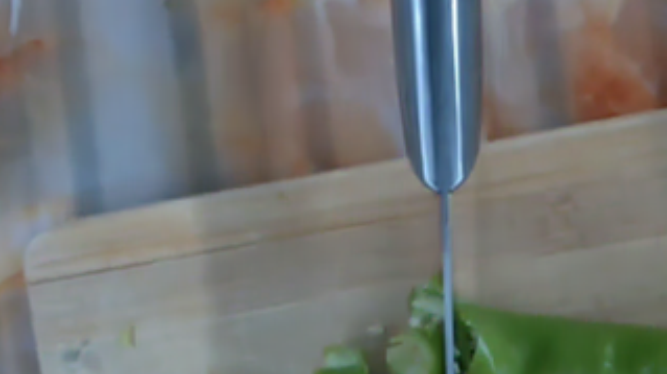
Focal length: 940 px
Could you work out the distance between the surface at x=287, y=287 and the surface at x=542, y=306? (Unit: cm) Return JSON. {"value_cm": 8.1}
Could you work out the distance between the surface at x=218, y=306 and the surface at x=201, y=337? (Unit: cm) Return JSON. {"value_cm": 1.1}
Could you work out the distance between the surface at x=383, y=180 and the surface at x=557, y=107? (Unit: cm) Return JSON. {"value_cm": 6.3}
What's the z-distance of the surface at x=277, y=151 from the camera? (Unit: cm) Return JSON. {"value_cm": 32.5}
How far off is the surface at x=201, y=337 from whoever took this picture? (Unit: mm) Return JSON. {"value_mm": 311}
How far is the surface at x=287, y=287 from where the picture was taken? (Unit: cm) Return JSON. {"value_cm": 30.7}
